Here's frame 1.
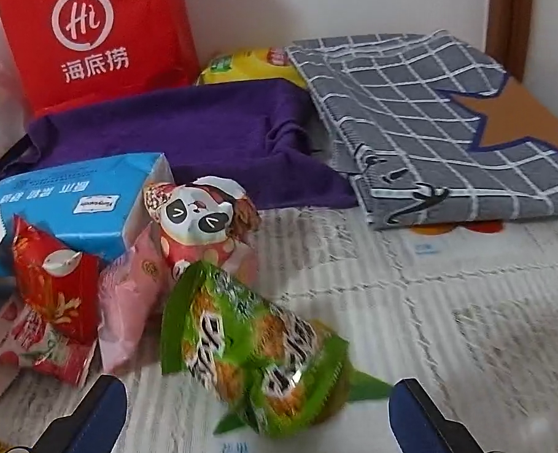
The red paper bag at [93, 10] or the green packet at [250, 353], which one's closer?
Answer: the green packet
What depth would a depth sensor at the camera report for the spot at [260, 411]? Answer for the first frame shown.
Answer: approx. 0.137 m
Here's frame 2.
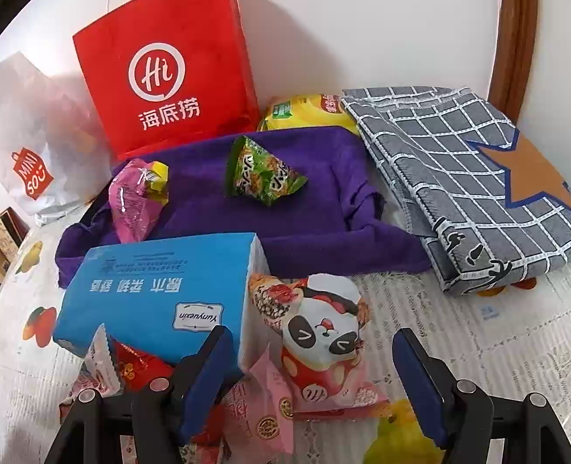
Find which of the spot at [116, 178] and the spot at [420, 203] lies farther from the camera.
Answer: the spot at [116, 178]
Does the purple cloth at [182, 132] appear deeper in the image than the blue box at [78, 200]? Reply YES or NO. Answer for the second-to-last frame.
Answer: YES
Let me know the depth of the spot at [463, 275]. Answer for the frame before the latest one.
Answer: approx. 0.211 m
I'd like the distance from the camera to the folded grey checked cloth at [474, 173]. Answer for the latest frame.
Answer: approx. 0.247 m
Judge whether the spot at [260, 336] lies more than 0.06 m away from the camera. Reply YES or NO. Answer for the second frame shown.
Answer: YES
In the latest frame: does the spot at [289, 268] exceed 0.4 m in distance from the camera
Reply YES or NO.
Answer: NO
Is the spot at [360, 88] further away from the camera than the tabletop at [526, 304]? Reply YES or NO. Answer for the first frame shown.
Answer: YES
